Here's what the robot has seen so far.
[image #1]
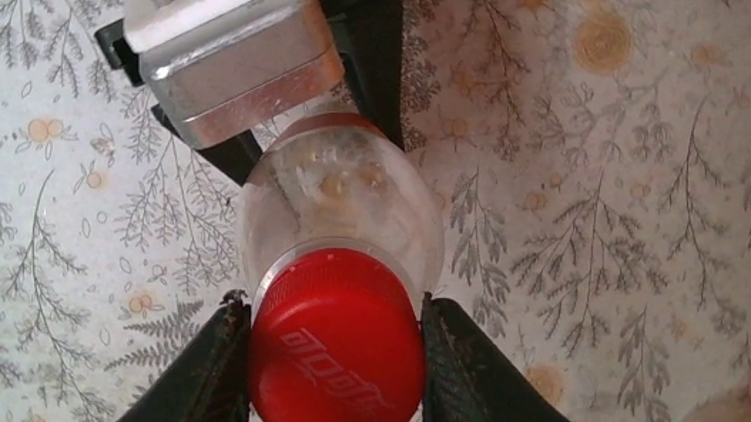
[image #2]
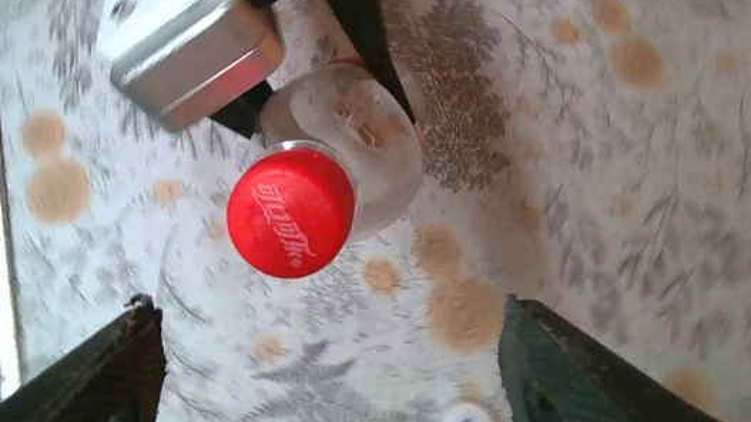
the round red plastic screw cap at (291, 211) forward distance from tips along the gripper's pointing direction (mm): 36
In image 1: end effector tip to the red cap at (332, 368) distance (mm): 13
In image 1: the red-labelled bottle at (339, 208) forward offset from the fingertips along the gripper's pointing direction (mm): 29
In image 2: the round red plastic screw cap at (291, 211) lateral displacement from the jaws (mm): 9 to the left
